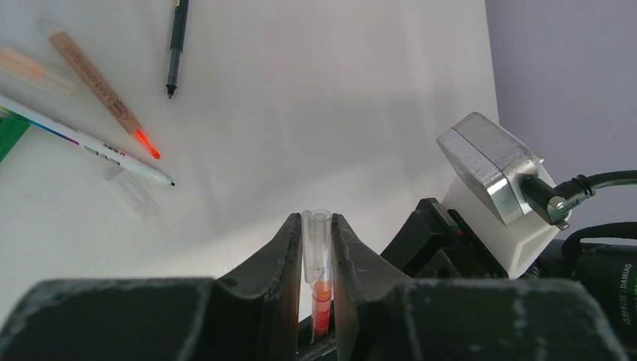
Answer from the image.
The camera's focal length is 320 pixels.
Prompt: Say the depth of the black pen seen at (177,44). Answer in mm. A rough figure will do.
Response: Around 262 mm.

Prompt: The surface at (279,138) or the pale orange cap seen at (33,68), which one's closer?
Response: Should be the pale orange cap seen at (33,68).

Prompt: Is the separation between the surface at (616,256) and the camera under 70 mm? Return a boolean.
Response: false

